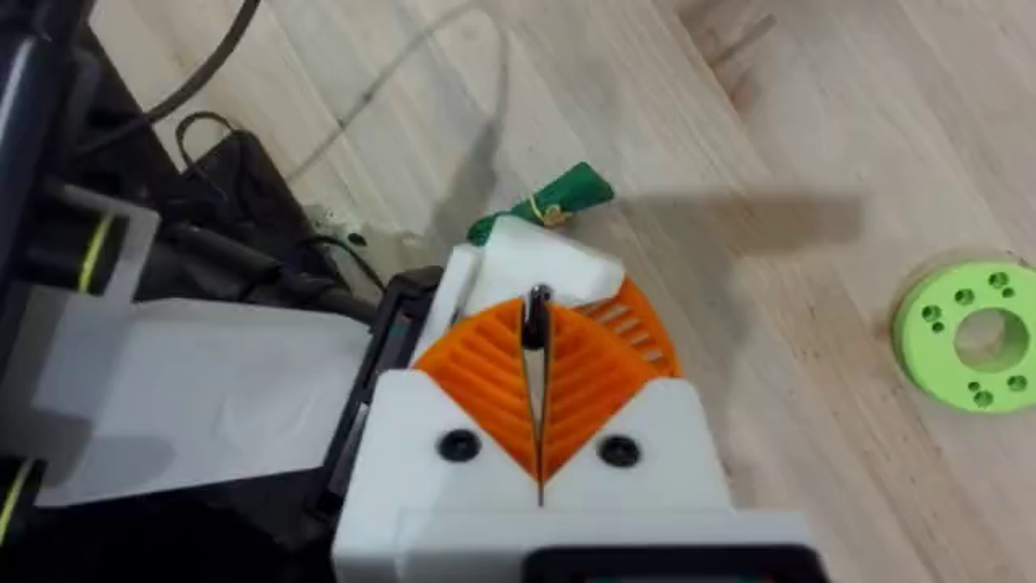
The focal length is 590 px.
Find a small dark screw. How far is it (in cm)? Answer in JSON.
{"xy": [458, 444], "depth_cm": 14.5}
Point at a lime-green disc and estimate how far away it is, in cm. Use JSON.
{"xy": [988, 386], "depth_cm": 34.0}
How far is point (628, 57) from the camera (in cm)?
37.7
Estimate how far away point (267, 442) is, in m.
0.190
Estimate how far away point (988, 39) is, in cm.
33.7
